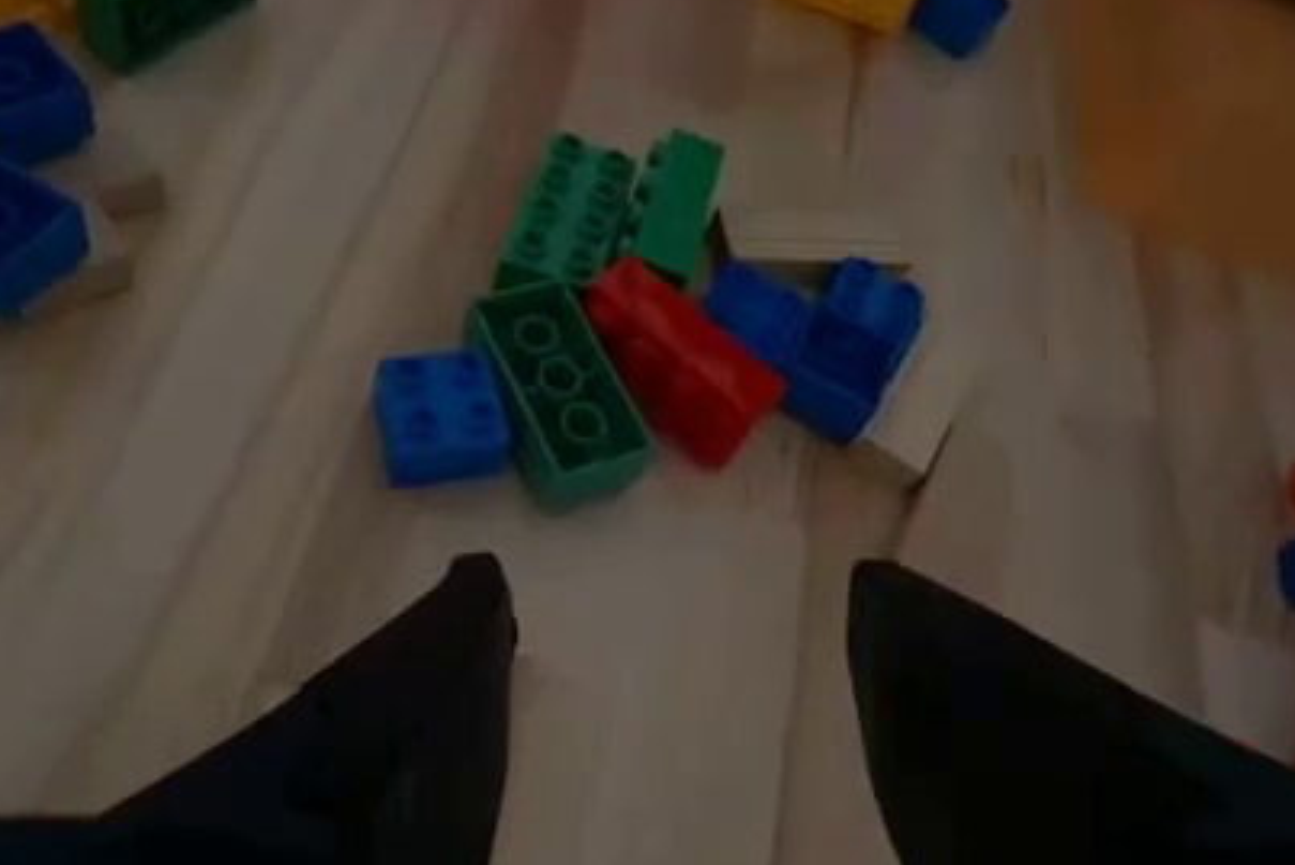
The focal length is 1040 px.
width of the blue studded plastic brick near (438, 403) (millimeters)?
That'd be about 34 mm.
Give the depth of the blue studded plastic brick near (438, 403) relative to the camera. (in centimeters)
Roughly 28.9 cm.
